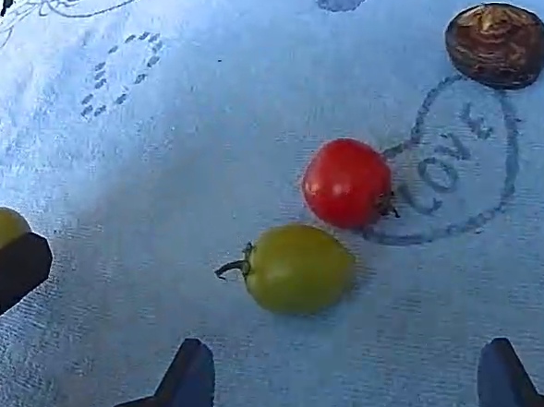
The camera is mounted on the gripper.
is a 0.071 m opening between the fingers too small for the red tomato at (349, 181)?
No

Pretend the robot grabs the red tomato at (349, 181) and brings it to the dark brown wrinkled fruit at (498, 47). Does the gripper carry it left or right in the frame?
right

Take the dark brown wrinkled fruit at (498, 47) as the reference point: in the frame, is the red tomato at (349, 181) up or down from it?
down

